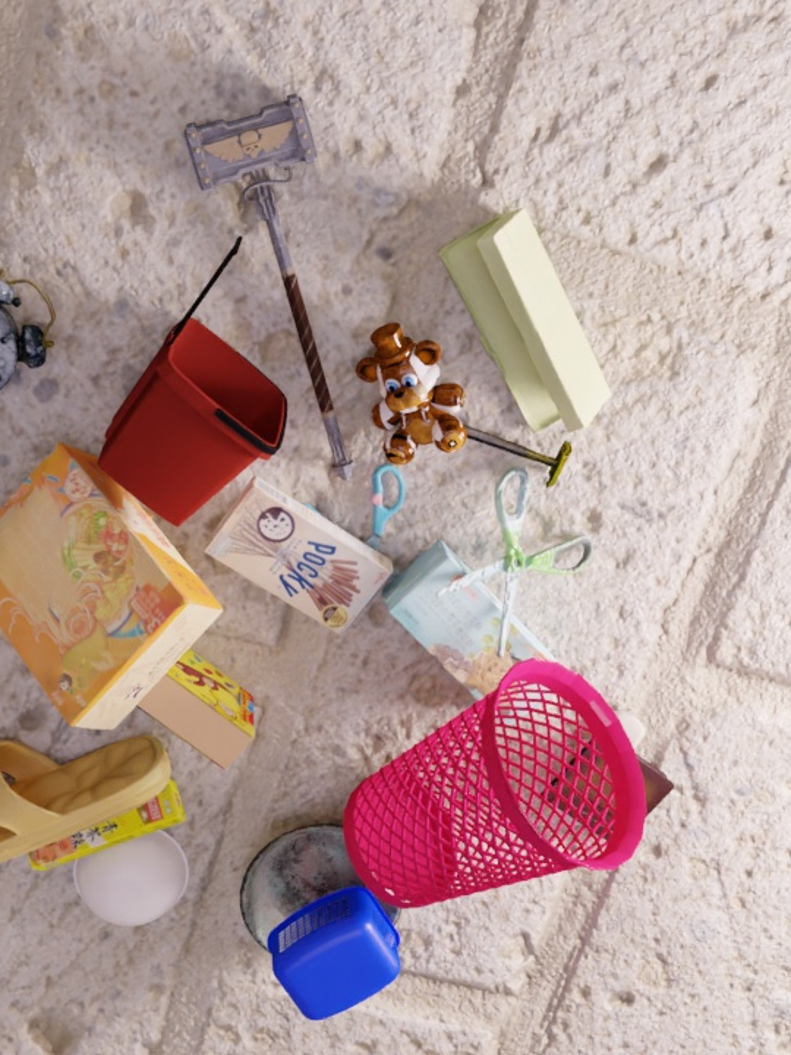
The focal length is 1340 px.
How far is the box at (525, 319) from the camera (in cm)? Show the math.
Edge pixels: (480, 226), (581, 429)
Physical size ~ 19.3 cm
Size in the image = sqrt((581 - 480)**2 + (429 - 226)**2) = 227 px
Distance from the camera = focal length * physical size / size in the image = 1340 * 19.3 / 227 = 113.9 cm
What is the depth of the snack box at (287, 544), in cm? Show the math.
Edge pixels: (229, 512), (371, 600)
Physical size ~ 14.8 cm
Size in the image = sqrt((371 - 229)**2 + (600 - 512)**2) = 167 px
Distance from the camera = focal length * physical size / size in the image = 1340 * 14.8 / 167 = 118.8 cm
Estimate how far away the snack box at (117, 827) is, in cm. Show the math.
Edge pixels: (35, 870), (180, 796)
Physical size ~ 15.3 cm
Size in the image = sqrt((180 - 35)**2 + (870 - 796)**2) = 163 px
Distance from the camera = focal length * physical size / size in the image = 1340 * 15.3 / 163 = 125.8 cm
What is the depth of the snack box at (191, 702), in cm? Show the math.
Edge pixels: (160, 680), (249, 746)
Physical size ~ 9.9 cm
Size in the image = sqrt((249 - 160)**2 + (746 - 680)**2) = 111 px
Distance from the camera = focal length * physical size / size in the image = 1340 * 9.9 / 111 = 119.5 cm
